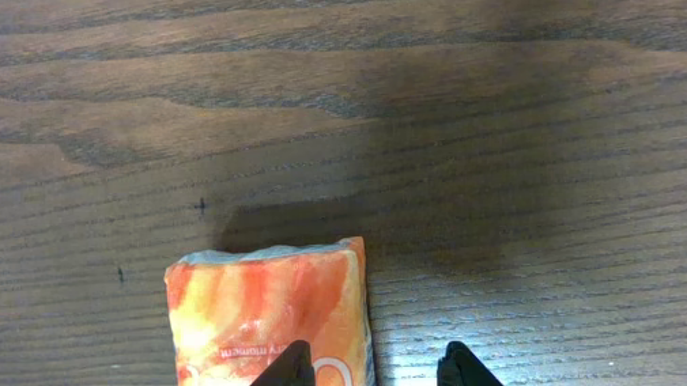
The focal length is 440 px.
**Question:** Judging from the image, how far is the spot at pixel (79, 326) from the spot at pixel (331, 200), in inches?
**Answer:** ~3.9 in.

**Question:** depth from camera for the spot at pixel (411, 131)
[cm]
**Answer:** ~12.8 cm.

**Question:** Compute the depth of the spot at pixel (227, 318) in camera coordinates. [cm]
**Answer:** ~11.8 cm.

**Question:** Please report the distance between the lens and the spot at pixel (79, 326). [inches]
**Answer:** ~6.1 in.

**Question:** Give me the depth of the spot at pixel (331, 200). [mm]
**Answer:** ~133 mm.

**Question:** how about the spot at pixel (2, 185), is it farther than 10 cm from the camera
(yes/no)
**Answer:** Yes.

